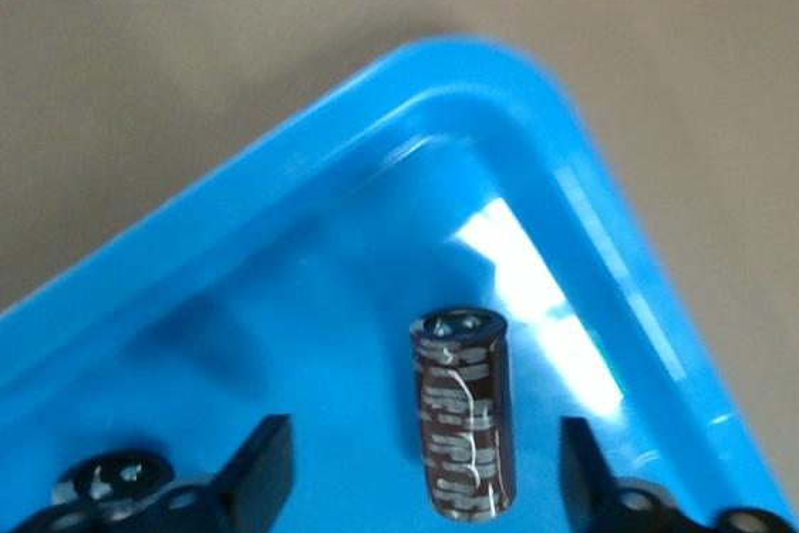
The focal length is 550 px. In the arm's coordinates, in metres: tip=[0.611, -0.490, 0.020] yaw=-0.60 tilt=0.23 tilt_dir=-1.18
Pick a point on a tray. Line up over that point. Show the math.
Tray: pixel (285, 259)
Where the gripper would land: (424, 457)
Error right in the image ≈ -0.037 m
Error up in the image ≈ 0.059 m
Image right, in the arm's axes = (cos(yaw), sin(yaw)) = (cos(-0.60), sin(-0.60)) = (0.825, -0.565)
Image up, in the arm's axes = (-sin(yaw), cos(yaw)) = (0.565, 0.825)
Move = error right × image right + error up × image up = -0.037 × (0.825, -0.565) + 0.059 × (0.565, 0.825) = (0.003, 0.070) m
Target = tip + move = (0.611, -0.490) + (0.003, 0.070) = (0.614, -0.420) m
Length of the move = √(0.003² + 0.070²) = 0.070 m
Lined up before moving (within 0.02 m)? 0.070 ≥ 0.02, so no
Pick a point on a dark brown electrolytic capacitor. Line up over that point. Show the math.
Dark brown electrolytic capacitor: pixel (462, 414)
Where the gripper would land: (424, 457)
Error right in the image ≈ 0.010 m
Error up in the image ≈ 0.019 m
Image right, in the arm's axes = (cos(yaw), sin(yaw)) = (cos(-0.60), sin(-0.60)) = (0.825, -0.565)
Image up, in the arm's axes = (-sin(yaw), cos(yaw)) = (0.565, 0.825)
Move = error right × image right + error up × image up = 0.010 × (0.825, -0.565) + 0.019 × (0.565, 0.825) = (0.019, 0.010) m
Target = tip + move = (0.611, -0.490) + (0.019, 0.010) = (0.630, -0.480) m
Length of the move = √(0.019² + 0.010²) = 0.021 m
Lined up before moving (within 0.02 m)? 0.021 ≥ 0.02, so no
